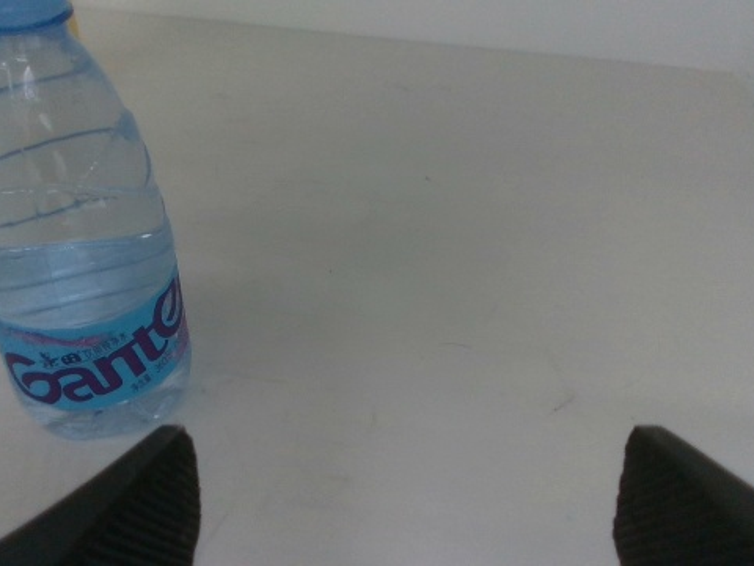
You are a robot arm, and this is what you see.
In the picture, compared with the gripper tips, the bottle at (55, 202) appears higher.
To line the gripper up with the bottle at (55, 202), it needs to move 9.9 cm to the left.
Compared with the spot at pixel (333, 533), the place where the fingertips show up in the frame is higher.
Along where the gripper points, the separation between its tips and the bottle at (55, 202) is 9.9 cm.
